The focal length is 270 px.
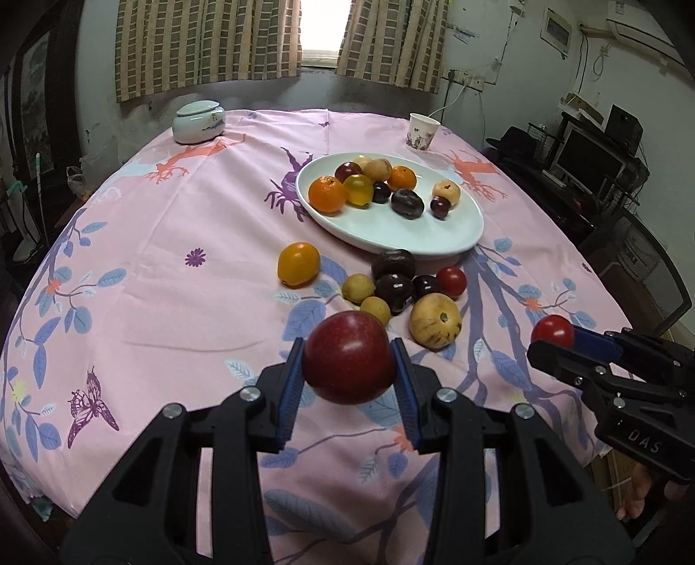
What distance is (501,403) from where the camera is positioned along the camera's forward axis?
7.16 inches

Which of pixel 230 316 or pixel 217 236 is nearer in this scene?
pixel 230 316

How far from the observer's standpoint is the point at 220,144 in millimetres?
468

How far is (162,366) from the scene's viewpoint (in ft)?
0.55

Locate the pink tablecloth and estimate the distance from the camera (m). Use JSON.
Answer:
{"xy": [174, 244], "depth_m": 0.264}

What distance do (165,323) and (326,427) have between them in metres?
0.17

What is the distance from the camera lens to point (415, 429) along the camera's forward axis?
0.07 meters

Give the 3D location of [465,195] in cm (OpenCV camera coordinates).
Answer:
(18.2, -12.4, 37.2)

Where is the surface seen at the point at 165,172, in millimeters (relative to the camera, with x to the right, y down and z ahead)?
(-336, -190, 381)

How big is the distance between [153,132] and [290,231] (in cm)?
130.3

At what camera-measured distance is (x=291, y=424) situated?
0.257 feet

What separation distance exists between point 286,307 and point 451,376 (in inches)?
5.94

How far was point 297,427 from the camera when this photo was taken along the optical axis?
15.8 centimetres

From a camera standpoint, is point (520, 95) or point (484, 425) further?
point (520, 95)

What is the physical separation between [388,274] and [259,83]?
3.928ft

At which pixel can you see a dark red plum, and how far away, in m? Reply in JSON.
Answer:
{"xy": [349, 357], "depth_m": 0.096}

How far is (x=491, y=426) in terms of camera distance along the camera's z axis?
0.215 ft

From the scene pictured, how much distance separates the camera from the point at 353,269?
0.884 ft

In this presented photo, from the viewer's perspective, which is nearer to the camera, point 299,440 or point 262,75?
point 299,440
